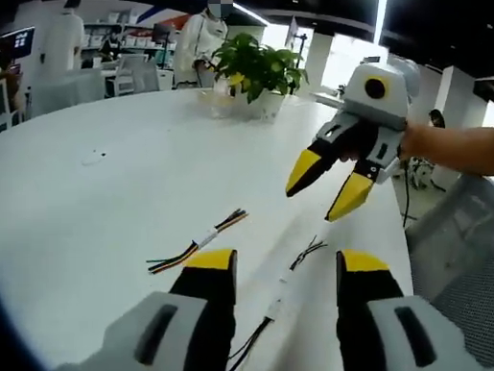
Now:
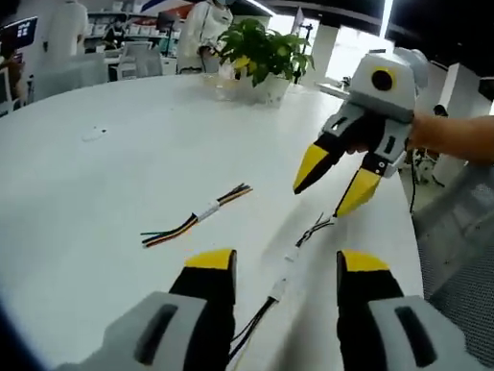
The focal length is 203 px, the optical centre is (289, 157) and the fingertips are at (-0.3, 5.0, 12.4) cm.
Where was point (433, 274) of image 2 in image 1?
[423, 288]
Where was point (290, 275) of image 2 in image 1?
[284, 295]
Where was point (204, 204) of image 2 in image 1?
[203, 231]
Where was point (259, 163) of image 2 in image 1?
[253, 182]
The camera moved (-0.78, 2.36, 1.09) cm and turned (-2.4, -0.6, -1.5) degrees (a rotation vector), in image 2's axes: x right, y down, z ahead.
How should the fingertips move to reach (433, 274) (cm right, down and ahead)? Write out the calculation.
Same point in image 1: (423, 288)
Lens distortion: too large to triangulate
Estimated depth ~ 19.5 cm
Right of the camera ~ 20.3 cm
Down from the camera ~ 16.3 cm
From the fingertips = (right, down, depth) - fingertips = (20.3, 16.3, 19.5) - (-0.3, 5.0, 12.4) = (20.6, 11.3, 7.1) cm
Between the fingers? no
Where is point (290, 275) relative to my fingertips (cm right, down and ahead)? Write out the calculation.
Same point in image 1: (284, 295)
Lens distortion: too large to triangulate
Estimated depth ~ 16.8 cm
Right of the camera ~ 0.1 cm
Down from the camera ~ 11.0 cm
From the fingertips = (right, down, depth) - fingertips = (0.1, 11.0, 16.8) - (-0.3, 5.0, 12.4) = (0.4, 6.0, 4.4) cm
Between the fingers? no
